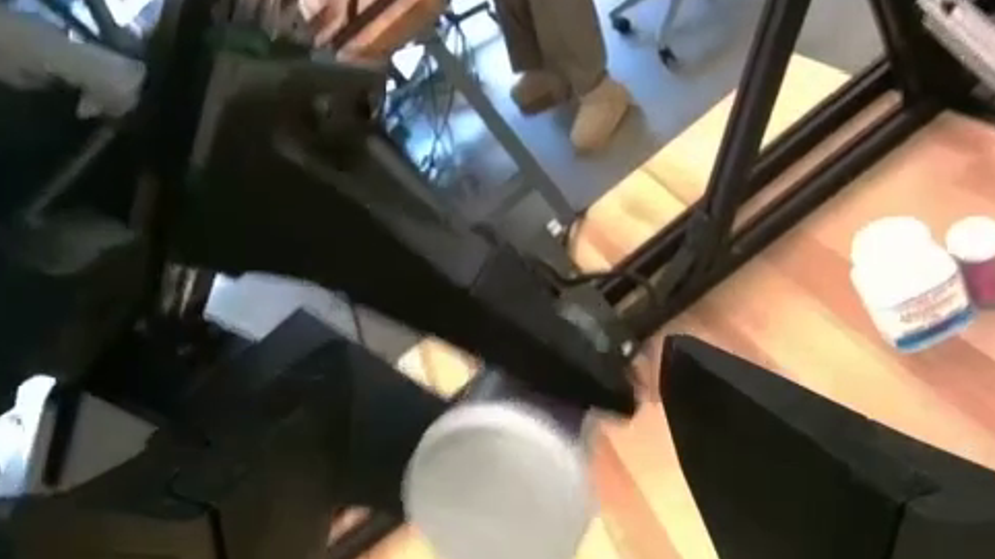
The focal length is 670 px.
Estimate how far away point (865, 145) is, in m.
0.525
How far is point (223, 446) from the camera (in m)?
0.069
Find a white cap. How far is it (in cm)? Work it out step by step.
Location: (498, 481)
Edges: (420, 445), (582, 536)
Size in the image = √((582 − 420)² + (536 − 445)²) = 186 px
Real size ≈ 2.7 cm
Distance = focal length × real size ÷ size in the image = 670 × 2.7 ÷ 186 = 9.7 cm
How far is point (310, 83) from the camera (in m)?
0.089
